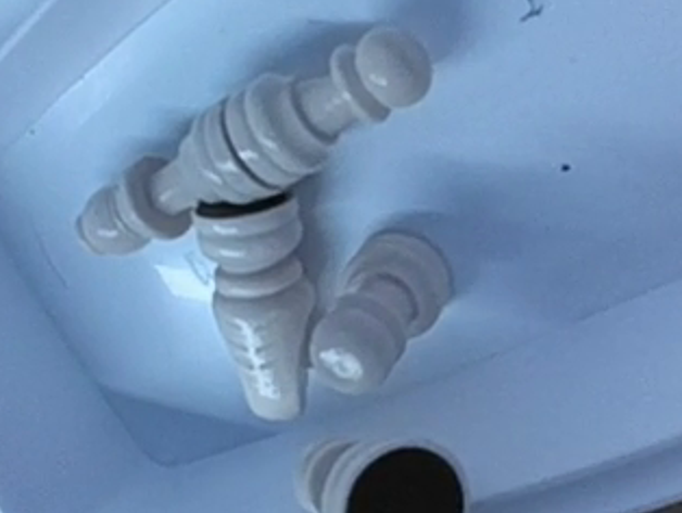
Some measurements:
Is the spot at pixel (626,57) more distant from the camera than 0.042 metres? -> yep
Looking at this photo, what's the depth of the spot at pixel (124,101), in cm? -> Close to 12.4 centimetres.
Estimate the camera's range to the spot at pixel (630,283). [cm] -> 10.5 centimetres or so.
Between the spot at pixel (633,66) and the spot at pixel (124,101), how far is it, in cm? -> Roughly 8.4 centimetres in a straight line.
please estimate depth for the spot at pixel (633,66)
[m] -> Its depth is about 0.093 metres.
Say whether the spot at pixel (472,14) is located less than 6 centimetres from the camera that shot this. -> nope
